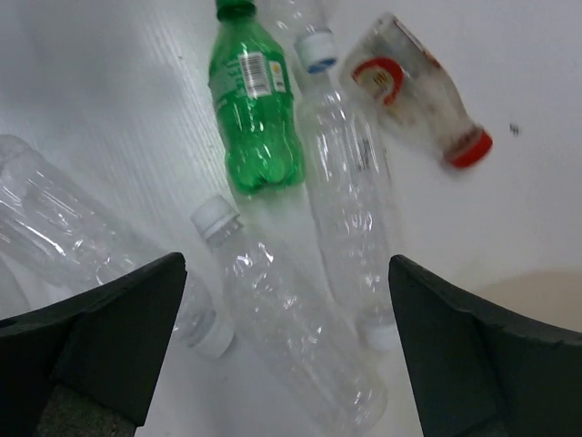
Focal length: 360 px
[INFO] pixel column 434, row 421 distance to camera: 9.9 cm
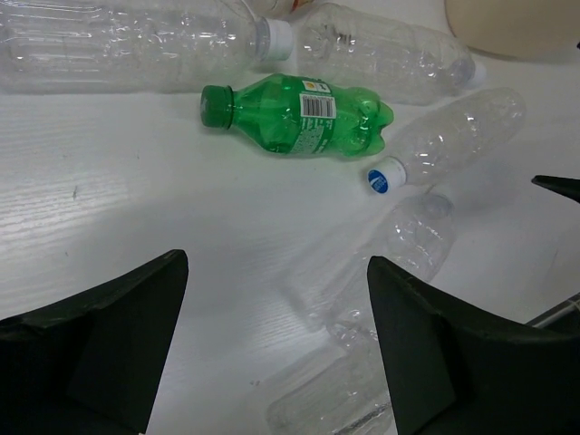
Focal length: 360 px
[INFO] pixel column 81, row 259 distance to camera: 25.1 cm
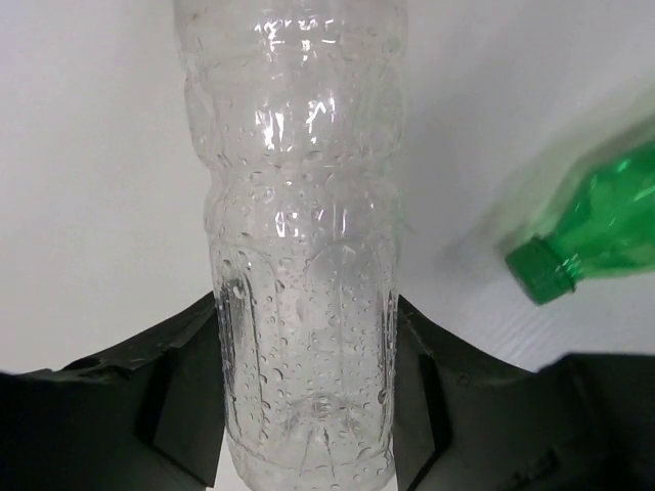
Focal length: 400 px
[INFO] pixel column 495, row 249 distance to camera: 22.5 cm
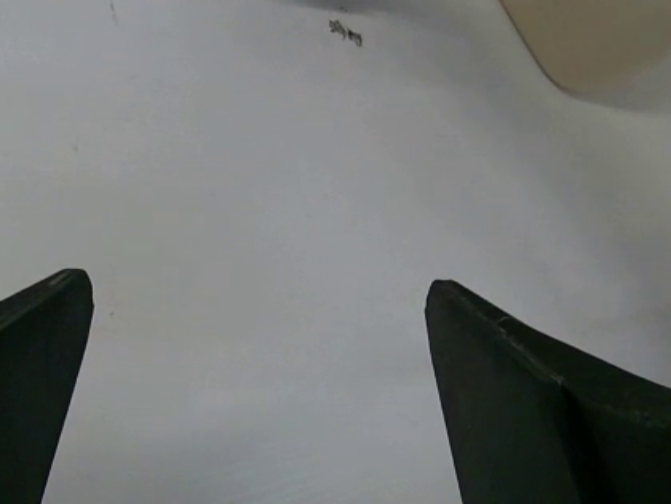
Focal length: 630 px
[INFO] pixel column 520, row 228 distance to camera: 49.3 cm
